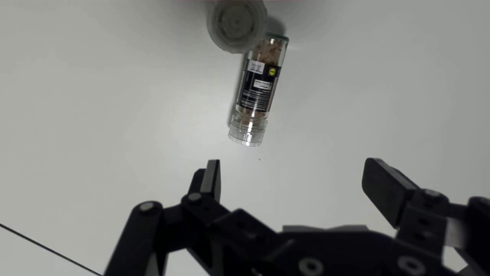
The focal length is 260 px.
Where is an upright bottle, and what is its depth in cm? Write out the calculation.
Pixel: (237, 25)
Edge pixels: (207, 27), (267, 27)
Size in the image = 267 - 207 = 60 px
Real size ≈ 4.6 cm
Depth = focal length × real size / size in the image = 260 × 4.6 / 60 = 19.9 cm
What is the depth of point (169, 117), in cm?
34.1
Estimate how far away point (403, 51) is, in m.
0.34
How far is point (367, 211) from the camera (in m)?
0.44
